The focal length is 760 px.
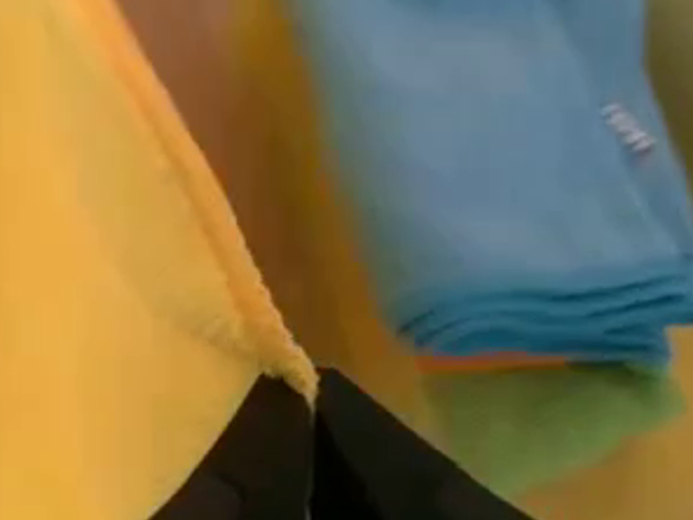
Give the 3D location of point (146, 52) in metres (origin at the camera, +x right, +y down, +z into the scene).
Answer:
(-0.079, -0.082, 0.295)

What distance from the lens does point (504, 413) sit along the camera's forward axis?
23.3 cm

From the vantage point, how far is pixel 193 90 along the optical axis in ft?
0.968

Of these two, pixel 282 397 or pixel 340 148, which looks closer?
pixel 282 397

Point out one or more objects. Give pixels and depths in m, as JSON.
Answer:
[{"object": "light teal-blue microfiber towels", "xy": [509, 130], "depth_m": 0.230}, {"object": "green microfiber towel", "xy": [544, 427], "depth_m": 0.234}]

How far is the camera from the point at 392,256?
0.693 ft

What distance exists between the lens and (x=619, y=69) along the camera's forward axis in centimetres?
26.6

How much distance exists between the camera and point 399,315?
0.684 ft

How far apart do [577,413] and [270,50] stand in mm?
182

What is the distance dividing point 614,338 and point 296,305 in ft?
0.338

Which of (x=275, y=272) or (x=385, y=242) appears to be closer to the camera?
(x=385, y=242)

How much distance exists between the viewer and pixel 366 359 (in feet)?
0.876

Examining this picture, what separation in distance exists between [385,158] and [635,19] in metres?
0.119

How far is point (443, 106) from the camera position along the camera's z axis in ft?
0.747

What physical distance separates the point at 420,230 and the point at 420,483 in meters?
0.139

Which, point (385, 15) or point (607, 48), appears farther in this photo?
point (607, 48)

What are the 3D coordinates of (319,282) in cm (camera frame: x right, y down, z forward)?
(-1.1, 0.8, 28.0)

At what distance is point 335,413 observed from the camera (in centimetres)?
9.1
